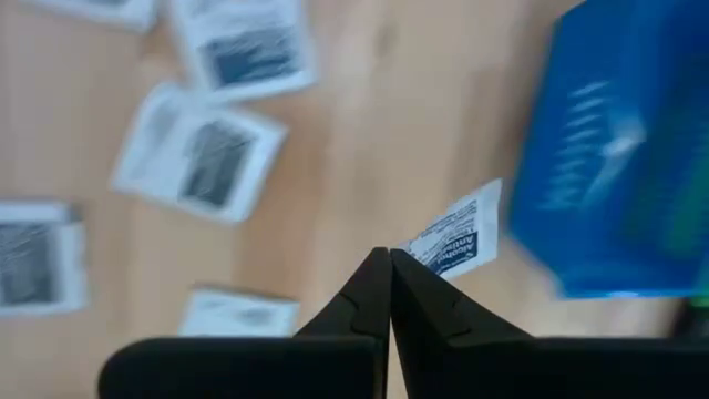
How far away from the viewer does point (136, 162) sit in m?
0.146

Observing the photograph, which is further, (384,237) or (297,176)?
(384,237)

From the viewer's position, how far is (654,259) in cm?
20.0

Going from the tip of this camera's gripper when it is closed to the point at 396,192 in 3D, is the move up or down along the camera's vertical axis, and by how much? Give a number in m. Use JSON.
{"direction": "up", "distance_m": 0.023}

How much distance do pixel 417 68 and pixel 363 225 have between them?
0.082 metres

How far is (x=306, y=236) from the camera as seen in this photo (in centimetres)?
17.9

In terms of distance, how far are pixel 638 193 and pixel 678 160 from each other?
26 mm

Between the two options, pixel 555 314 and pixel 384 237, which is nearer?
pixel 384 237

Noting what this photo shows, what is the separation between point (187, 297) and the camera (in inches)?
6.61

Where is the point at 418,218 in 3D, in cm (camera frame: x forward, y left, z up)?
(19.5, -3.4, -1.0)

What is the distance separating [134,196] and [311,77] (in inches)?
3.57

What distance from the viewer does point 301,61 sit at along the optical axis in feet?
0.510

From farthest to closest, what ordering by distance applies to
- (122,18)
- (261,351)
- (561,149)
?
(561,149) → (122,18) → (261,351)

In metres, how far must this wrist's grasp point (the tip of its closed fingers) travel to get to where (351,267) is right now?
0.085

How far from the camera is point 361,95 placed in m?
0.168

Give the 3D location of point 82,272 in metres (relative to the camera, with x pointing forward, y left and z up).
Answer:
(0.151, 0.116, -0.031)

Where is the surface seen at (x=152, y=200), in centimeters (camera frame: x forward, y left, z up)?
(15.2, 8.6, 0.0)

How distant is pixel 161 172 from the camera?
5.88 inches

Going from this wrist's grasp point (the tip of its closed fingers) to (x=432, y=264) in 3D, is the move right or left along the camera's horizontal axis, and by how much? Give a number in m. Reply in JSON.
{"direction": "right", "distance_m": 0.034}

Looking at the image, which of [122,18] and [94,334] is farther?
[94,334]

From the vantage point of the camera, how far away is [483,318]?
0.211 ft

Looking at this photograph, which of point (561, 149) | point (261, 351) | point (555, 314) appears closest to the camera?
point (261, 351)

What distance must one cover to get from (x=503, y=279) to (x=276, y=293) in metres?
0.141

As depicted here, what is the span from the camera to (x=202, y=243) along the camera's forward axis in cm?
16.3

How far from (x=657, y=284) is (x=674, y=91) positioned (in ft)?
0.353

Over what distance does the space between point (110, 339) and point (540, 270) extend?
0.245 metres

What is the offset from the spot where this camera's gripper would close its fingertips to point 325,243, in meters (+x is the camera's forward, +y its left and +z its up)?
(0.073, 0.026, -0.003)
